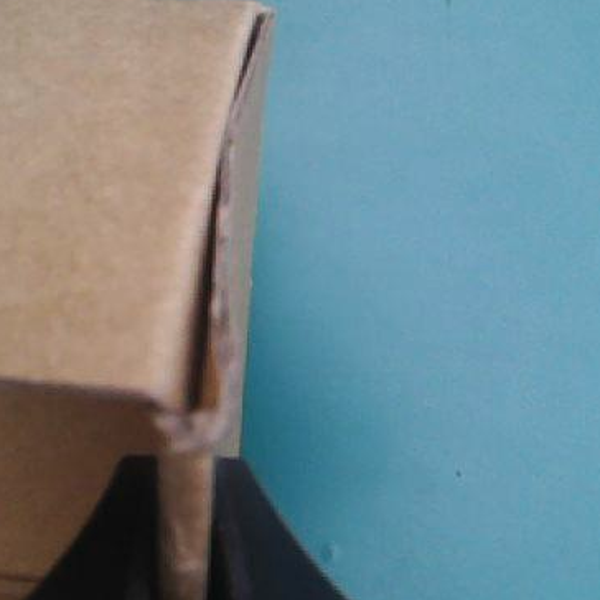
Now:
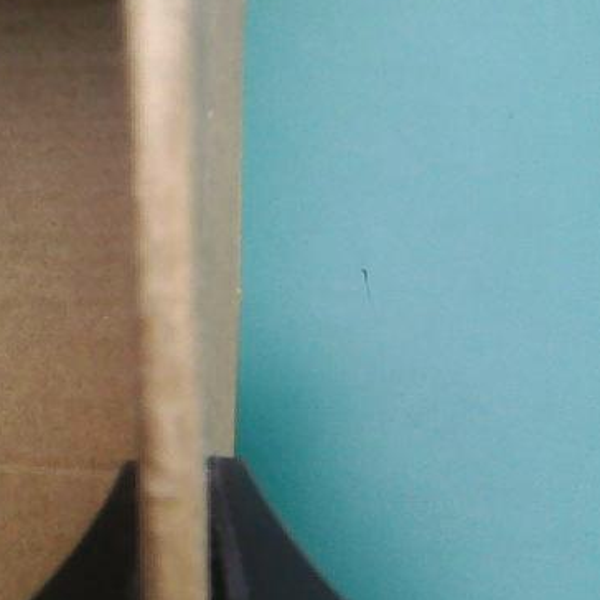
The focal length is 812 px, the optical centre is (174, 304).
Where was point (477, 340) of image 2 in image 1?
[574, 57]
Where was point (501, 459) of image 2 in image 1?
[574, 213]
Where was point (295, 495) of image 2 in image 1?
[309, 237]
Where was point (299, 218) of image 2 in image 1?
out of view
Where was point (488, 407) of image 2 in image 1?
[571, 147]
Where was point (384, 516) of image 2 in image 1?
[417, 272]
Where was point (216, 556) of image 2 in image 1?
on the gripper
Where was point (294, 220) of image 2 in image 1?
out of view
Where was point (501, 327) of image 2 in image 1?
out of view
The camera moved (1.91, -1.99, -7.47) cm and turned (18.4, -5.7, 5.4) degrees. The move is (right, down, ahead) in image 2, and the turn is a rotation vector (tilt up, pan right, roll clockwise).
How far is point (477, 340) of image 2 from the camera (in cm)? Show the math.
Same point in image 1: (574, 57)
Lens distortion: small
Corrected for the turn = (574, 57) rotated by (-18.4, 5.7, -5.4) degrees = (642, 279)
Shift in x = 642 - 477 = 165 px
Pixels from centre = 642 - 174 = 468 px
Depth = (focal length · move right - pixels from centre · move ahead) / shift = (812 · 1.91 - 468 · (-7.47)) / 165 = (1550.92 - (-3495.96)) / 165 = 5046.88 / 165 = 30.6 cm
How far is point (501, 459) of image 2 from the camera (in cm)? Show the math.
Same point in image 1: (574, 213)
Lens distortion: small
Corrected for the turn = (574, 213) rotated by (-18.4, 5.7, -5.4) degrees = (686, 434)
Shift in x = 686 - 501 = 185 px
Pixels from centre = 686 - 174 = 512 px
Depth = (focal length · move right - pixels from centre · move ahead) / shift = (812 · 1.91 - 512 · (-7.47)) / 185 = (1550.92 - (-3824.64)) / 185 = 5375.56 / 185 = 29.1 cm
